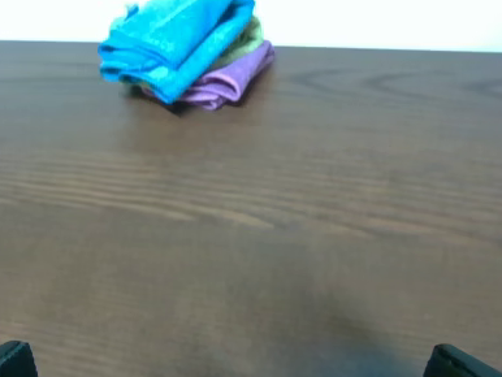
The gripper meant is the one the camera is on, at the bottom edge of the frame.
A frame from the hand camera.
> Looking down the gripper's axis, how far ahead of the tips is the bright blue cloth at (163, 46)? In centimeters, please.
35.0 centimeters
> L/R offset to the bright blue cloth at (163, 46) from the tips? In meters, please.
0.058 meters to the left
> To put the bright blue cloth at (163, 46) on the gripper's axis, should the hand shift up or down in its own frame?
up
